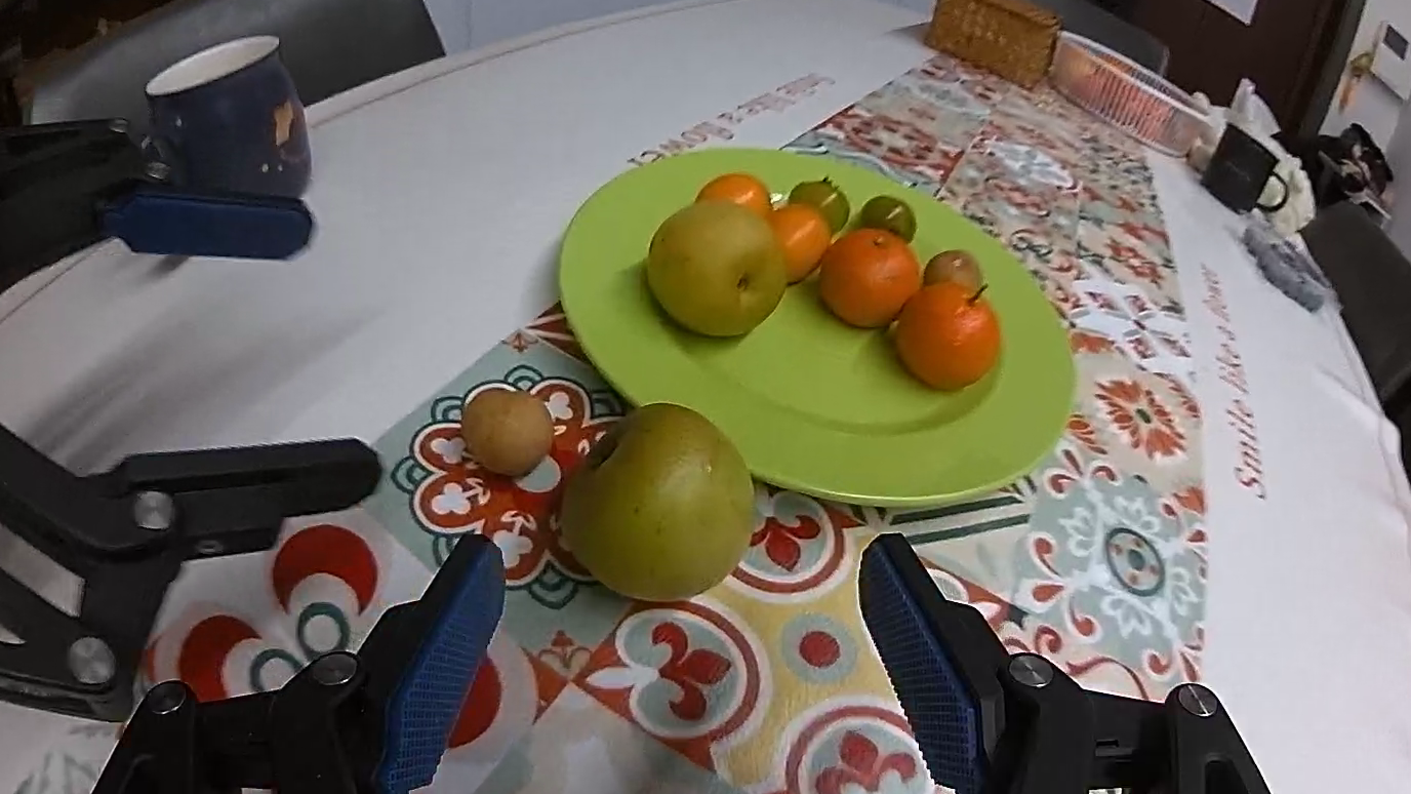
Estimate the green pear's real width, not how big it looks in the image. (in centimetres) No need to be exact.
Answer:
5
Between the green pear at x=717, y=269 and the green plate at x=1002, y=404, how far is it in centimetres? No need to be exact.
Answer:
12
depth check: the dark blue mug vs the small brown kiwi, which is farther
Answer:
dark blue mug
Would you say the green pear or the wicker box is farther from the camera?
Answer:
wicker box
